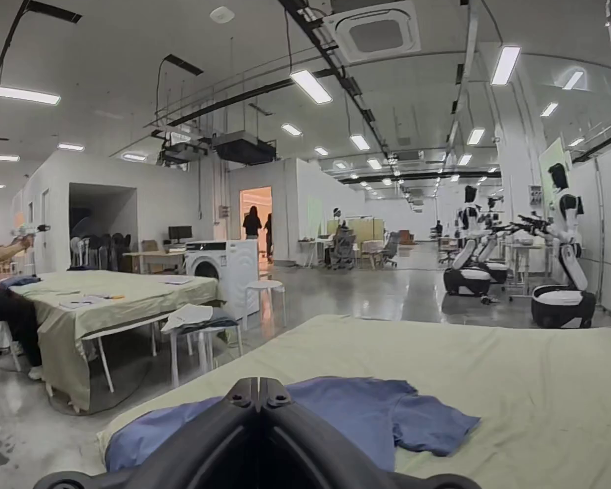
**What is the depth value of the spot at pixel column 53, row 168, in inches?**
167.4 in

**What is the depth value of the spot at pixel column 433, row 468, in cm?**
33.8 cm

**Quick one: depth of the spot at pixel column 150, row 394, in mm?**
1249 mm

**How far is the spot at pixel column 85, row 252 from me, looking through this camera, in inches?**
193.5 in

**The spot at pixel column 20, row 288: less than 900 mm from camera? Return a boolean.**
false

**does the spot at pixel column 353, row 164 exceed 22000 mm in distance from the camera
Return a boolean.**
false

